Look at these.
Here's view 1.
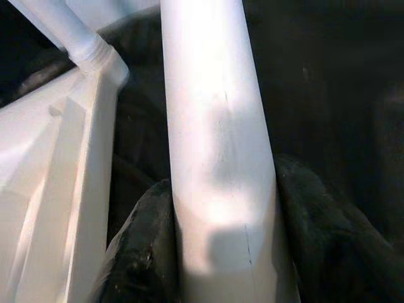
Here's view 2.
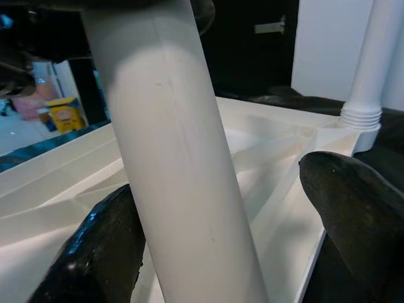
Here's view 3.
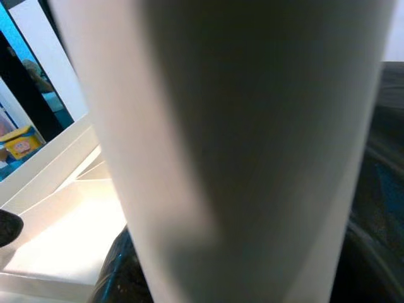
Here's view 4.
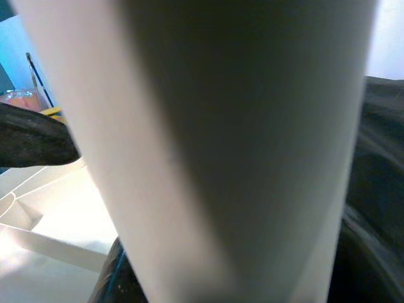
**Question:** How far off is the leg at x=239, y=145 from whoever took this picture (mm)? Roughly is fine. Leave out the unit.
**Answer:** 47

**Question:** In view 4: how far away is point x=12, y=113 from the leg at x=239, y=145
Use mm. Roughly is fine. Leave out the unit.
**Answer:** 96

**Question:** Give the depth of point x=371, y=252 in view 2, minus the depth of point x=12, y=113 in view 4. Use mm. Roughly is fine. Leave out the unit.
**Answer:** -35

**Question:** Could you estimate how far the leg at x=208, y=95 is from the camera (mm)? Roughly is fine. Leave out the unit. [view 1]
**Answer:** 88

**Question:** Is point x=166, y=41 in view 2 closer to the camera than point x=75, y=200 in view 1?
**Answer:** yes

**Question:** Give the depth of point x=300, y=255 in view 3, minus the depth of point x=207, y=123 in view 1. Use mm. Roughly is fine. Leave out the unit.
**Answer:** -22

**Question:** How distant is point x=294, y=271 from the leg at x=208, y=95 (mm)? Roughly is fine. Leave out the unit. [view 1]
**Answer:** 60

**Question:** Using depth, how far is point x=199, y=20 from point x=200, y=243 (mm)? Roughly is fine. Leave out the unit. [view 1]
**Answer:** 81

